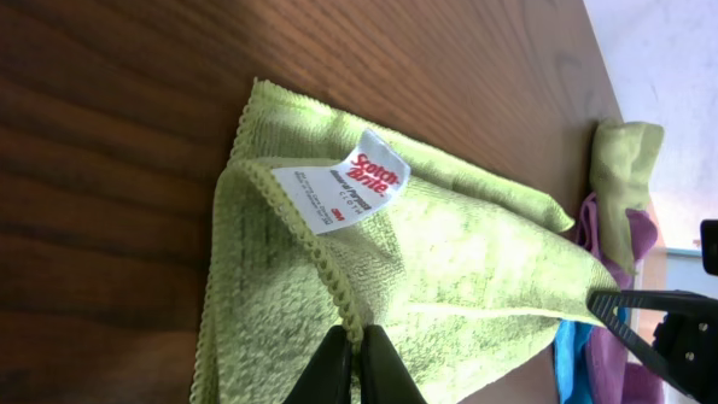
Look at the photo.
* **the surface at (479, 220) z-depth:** 20.9 centimetres
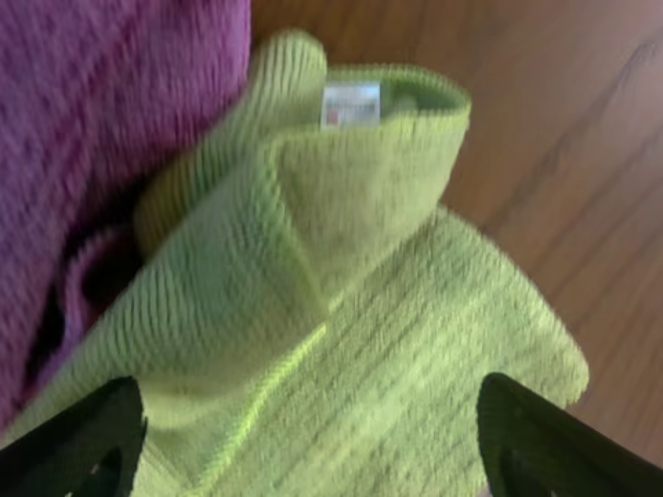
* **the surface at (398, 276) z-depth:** 15.6 centimetres
